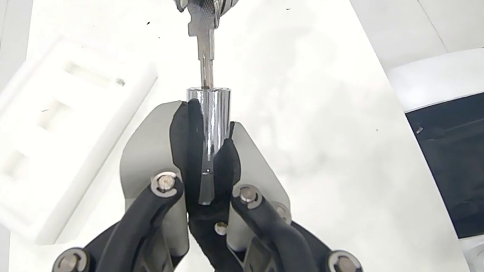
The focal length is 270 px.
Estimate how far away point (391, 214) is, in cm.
33.3
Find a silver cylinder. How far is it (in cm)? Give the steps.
Position in the image: (215, 101)
Opposite edges: (208, 89), (208, 203)
Apparent size = 203 - 89 = 114 px
Real size ≈ 4.6 cm
Distance = focal length × real size / apparent size = 270 × 4.6 / 114 = 10.9 cm
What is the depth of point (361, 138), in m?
0.372
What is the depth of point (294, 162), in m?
0.371
